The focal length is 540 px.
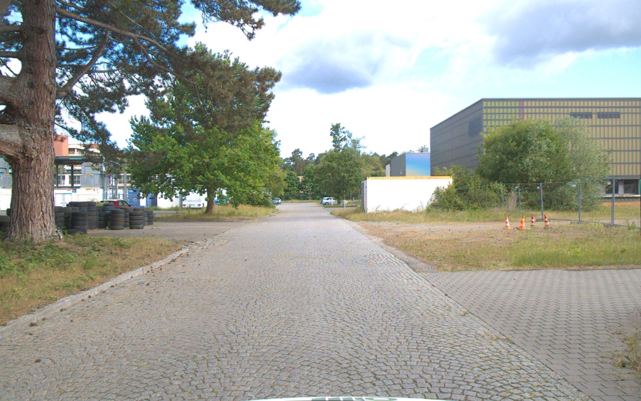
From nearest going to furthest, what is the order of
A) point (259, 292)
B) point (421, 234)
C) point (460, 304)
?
point (460, 304) → point (259, 292) → point (421, 234)

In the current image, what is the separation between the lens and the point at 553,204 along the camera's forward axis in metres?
36.5

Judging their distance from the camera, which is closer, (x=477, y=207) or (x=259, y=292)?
(x=259, y=292)

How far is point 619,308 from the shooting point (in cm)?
726

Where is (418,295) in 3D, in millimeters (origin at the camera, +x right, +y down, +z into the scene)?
(1446, 1460, 8390)

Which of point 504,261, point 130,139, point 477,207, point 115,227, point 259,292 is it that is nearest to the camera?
point 259,292

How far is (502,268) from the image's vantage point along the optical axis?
1119 cm

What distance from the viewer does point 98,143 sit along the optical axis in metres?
18.3

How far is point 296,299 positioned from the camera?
809 cm

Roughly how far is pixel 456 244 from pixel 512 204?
59.8 ft

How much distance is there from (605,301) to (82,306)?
7680 mm

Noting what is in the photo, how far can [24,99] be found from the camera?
1271 centimetres

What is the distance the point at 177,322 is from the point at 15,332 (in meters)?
1.89

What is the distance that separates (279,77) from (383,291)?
11114mm

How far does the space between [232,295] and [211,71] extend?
9.10 metres

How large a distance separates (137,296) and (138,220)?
725 inches

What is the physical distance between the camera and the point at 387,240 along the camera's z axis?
62.5ft

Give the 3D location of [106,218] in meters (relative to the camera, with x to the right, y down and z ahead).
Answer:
(-11.05, 1.00, 27.18)

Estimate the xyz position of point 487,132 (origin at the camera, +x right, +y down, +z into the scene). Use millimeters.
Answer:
(15797, -5994, 52661)

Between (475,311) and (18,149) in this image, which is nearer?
(475,311)

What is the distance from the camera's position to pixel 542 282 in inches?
372

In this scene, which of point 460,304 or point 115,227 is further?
point 115,227

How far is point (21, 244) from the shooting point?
12.7m
